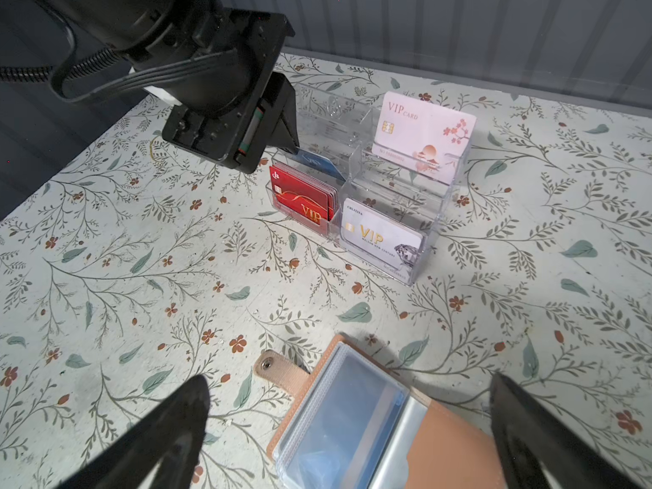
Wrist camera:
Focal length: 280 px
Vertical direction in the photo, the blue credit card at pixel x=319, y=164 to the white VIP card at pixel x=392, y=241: down.
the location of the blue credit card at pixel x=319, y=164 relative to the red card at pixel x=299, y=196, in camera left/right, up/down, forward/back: 2.3cm to the right, 3.2cm up and 0.7cm back
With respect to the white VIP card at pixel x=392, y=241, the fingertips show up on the left side of the frame.
